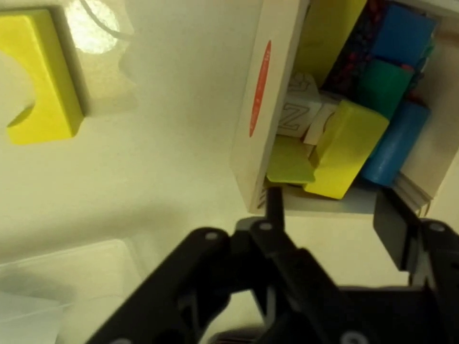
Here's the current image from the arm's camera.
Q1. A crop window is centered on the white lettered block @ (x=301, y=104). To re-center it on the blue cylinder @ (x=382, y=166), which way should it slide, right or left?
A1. right

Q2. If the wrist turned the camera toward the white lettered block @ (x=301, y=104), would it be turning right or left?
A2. right

